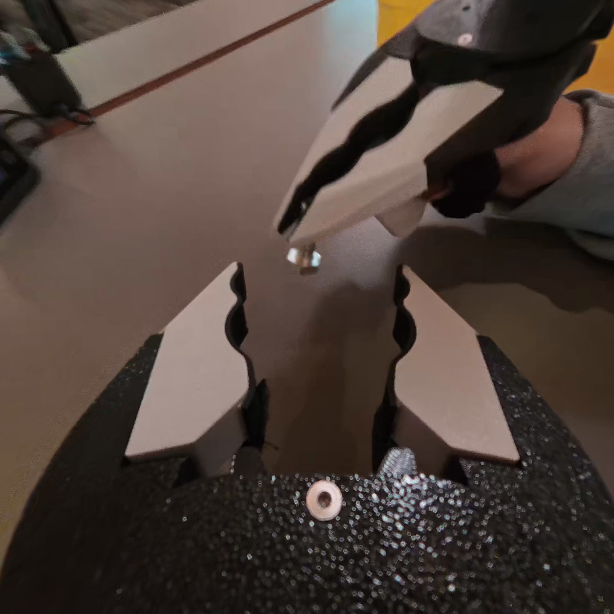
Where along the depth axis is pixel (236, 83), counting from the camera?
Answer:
13.3 in
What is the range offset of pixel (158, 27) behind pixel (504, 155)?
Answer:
10.9 in
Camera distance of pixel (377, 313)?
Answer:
7.6 in
